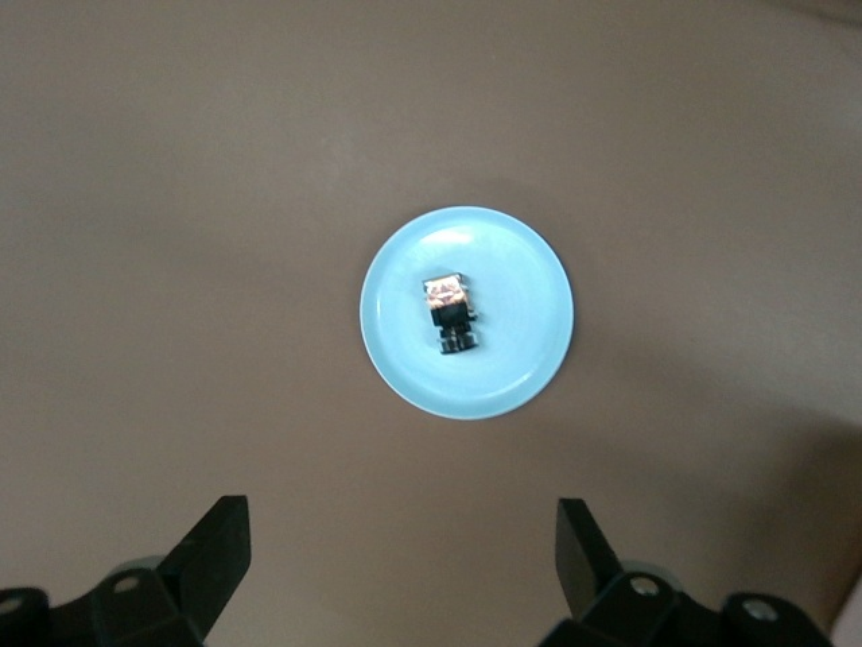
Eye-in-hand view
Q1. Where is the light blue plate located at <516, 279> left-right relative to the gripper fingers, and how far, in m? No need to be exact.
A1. right: 0.08

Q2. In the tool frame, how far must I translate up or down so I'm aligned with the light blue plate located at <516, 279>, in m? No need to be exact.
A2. up: 0.08

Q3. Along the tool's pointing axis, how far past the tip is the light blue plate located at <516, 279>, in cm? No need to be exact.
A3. 30

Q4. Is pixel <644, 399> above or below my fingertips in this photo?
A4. above

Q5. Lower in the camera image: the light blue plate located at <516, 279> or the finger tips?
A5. the finger tips

